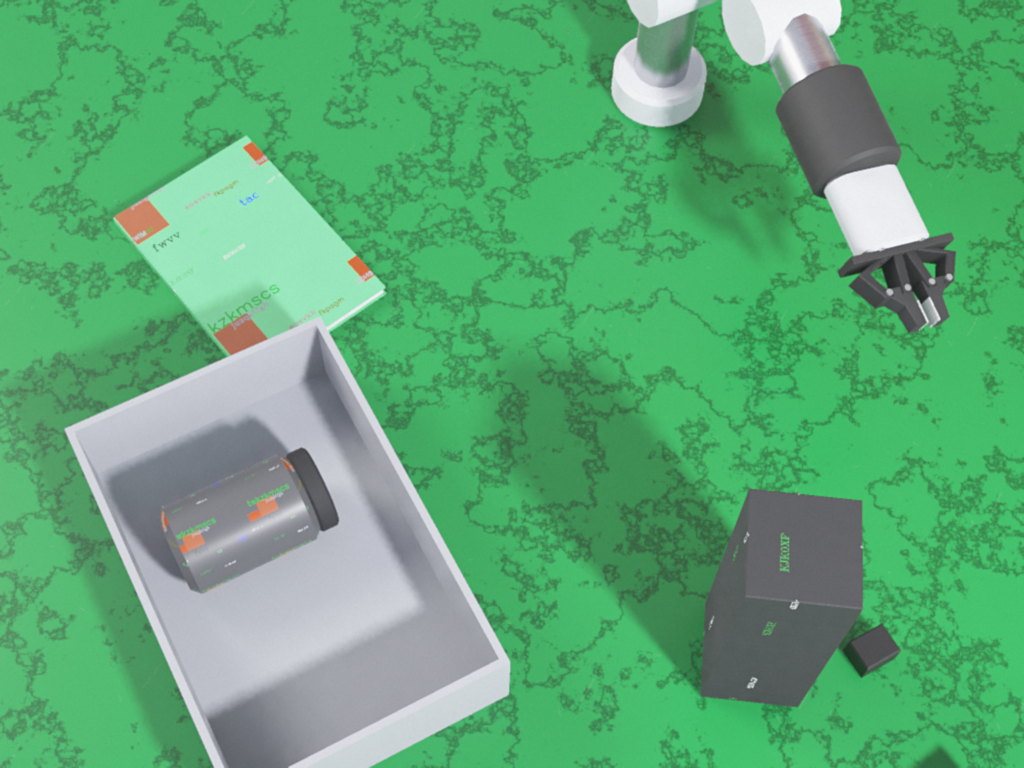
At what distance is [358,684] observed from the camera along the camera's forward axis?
3.482 feet

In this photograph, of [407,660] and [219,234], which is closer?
[407,660]

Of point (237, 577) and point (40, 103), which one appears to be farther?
point (40, 103)

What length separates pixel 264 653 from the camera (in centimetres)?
107.1

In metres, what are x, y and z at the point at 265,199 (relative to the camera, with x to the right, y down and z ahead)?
(-0.204, -0.153, 1.245)

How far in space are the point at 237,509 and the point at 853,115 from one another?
0.515 meters

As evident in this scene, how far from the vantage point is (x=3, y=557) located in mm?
1105

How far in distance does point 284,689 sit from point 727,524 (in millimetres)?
347

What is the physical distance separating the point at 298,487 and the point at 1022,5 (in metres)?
0.807

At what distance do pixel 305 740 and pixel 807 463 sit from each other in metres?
0.428

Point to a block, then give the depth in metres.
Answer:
(871,650), 1.059 metres

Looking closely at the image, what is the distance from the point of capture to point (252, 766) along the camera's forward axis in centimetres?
103.3

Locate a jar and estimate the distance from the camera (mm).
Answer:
(248, 519), 1049 mm

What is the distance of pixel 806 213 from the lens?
1.259 metres

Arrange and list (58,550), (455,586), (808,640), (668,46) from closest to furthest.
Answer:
1. (808,640)
2. (455,586)
3. (58,550)
4. (668,46)

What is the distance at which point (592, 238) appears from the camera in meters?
1.244

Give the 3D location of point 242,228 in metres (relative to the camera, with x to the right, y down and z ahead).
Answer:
(-0.221, -0.127, 1.231)

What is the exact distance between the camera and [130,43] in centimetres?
133.3

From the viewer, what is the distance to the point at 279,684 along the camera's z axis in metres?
1.061
